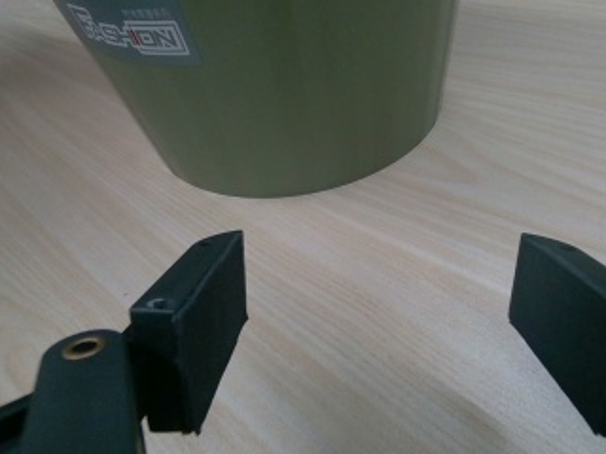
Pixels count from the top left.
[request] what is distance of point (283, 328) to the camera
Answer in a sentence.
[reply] Point (283, 328) sits about 14.4 cm away.
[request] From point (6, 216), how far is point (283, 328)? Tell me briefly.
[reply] approx 16.3 cm
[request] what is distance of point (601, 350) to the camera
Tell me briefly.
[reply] Estimated at 6.6 cm.
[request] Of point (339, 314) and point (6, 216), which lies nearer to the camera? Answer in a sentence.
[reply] Point (339, 314) is closer to the camera.
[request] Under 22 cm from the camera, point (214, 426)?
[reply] yes
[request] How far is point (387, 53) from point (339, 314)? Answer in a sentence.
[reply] The distance is about 9.7 cm.
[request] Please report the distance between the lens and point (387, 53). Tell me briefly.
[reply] Depth: 15.0 cm.
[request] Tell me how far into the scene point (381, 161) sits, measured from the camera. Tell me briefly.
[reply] Close to 18.7 cm.
